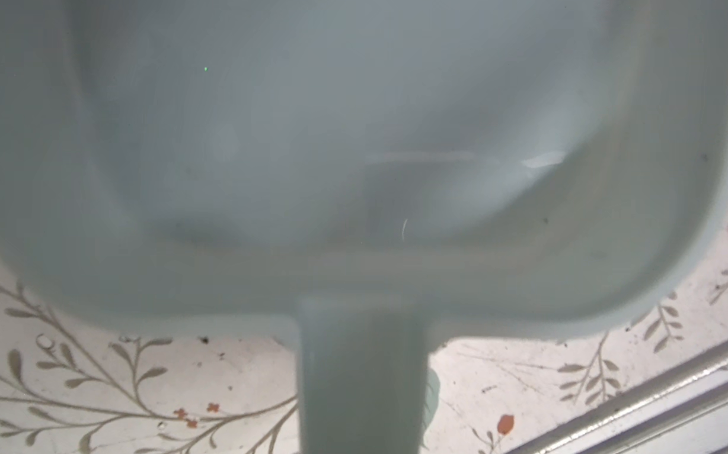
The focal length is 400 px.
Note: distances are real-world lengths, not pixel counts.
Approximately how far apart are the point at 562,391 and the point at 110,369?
14.6cm

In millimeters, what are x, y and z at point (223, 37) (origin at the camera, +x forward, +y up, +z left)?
(83, 36, 29)

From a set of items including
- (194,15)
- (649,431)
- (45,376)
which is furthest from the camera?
(649,431)

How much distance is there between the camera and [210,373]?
0.400 feet

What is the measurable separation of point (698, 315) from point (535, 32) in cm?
9.8

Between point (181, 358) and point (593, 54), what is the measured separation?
13.1 centimetres

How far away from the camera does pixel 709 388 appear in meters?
0.133

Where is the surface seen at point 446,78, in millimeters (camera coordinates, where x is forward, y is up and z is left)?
(88, 30, -17)

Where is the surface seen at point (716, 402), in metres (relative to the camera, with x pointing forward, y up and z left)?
(0.137, -0.056, -0.120)

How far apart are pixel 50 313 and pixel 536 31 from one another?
0.144 m

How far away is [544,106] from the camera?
89mm

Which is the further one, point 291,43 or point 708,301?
point 708,301

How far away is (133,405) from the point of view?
125 millimetres

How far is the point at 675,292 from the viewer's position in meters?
0.120

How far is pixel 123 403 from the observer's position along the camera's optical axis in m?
0.125

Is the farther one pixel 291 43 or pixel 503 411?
pixel 503 411

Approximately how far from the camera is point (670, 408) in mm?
136

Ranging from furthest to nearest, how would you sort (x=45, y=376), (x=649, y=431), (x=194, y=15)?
1. (x=649, y=431)
2. (x=45, y=376)
3. (x=194, y=15)

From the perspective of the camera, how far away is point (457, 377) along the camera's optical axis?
0.417 ft

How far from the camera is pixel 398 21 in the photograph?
0.279ft

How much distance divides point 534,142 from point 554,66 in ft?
0.049

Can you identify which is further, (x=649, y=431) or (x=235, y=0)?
(x=649, y=431)
